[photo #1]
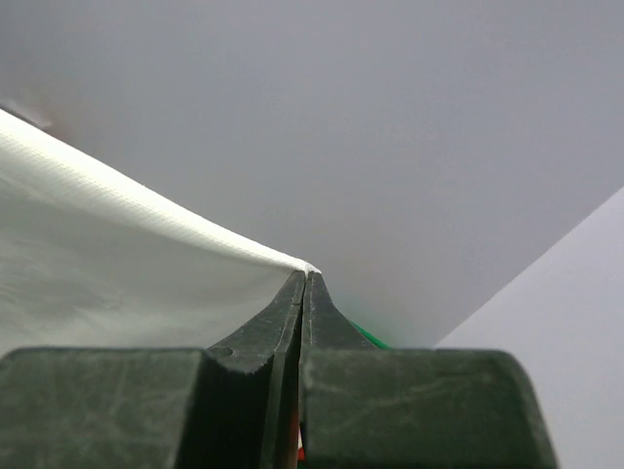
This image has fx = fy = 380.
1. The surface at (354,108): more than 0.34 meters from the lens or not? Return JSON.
{"answer": true}
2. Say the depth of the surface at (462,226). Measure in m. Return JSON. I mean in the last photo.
{"answer_m": 0.69}
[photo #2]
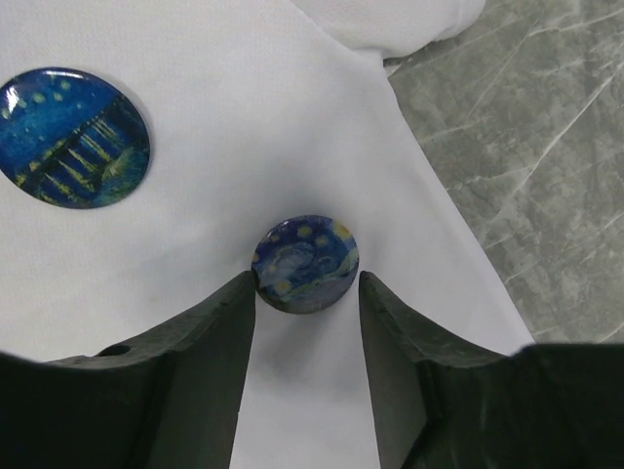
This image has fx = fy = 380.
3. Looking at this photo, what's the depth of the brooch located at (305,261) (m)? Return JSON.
{"answer_m": 0.15}
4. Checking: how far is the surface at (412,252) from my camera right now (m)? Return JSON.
{"answer_m": 0.17}
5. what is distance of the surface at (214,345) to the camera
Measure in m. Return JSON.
{"answer_m": 0.09}
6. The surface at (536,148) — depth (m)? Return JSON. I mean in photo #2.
{"answer_m": 0.17}
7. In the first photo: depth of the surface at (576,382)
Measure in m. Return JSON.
{"answer_m": 0.46}
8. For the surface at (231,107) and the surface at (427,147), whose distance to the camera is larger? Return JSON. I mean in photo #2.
{"answer": "surface at (427,147)"}
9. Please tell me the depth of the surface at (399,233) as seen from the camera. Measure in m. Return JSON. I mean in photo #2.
{"answer_m": 0.17}
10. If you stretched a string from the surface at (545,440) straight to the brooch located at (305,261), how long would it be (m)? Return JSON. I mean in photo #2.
{"answer_m": 0.12}
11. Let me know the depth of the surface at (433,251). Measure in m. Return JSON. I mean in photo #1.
{"answer_m": 0.73}
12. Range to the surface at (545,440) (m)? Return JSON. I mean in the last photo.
{"answer_m": 0.03}
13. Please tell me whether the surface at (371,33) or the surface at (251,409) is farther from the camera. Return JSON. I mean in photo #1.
{"answer": "surface at (371,33)"}
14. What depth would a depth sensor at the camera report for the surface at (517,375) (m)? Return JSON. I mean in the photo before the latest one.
{"answer_m": 0.03}
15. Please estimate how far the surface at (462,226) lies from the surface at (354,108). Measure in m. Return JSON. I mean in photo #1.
{"answer_m": 0.28}
